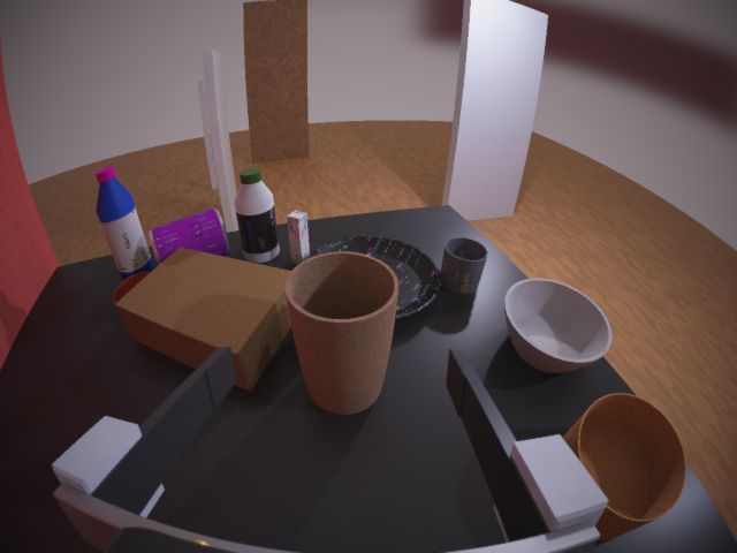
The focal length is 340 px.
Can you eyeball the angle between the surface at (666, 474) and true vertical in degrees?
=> 0°
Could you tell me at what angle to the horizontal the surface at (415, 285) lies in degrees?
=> 2°
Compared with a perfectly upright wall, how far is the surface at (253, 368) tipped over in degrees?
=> 0°
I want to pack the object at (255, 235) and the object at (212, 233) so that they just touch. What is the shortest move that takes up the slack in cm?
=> 1.9 cm
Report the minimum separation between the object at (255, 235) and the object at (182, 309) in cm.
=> 6.9 cm
